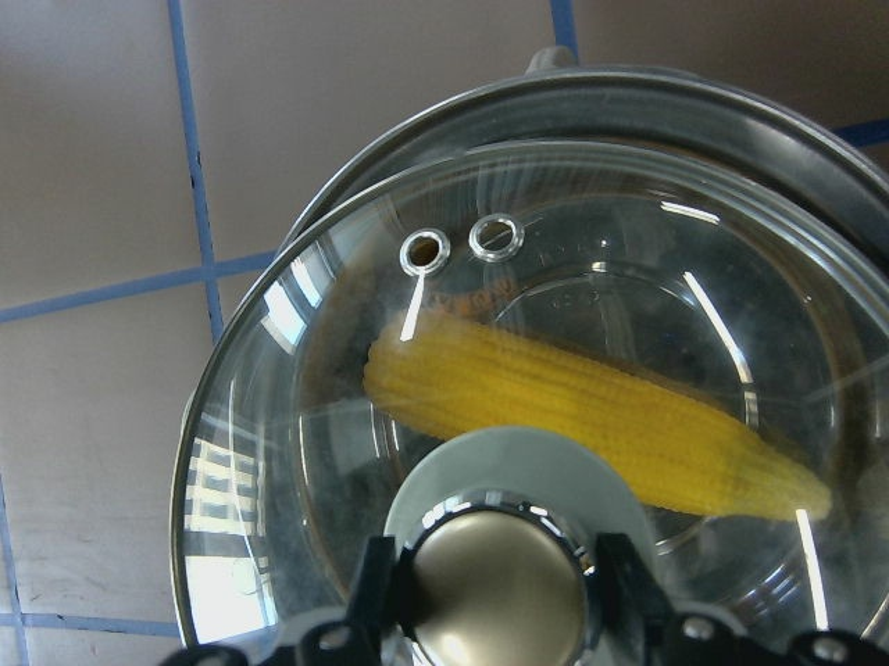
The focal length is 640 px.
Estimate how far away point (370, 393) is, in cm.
24.7
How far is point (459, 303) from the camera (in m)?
0.238
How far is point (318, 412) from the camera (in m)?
0.246
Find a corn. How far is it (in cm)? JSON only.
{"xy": [584, 397], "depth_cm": 23.5}
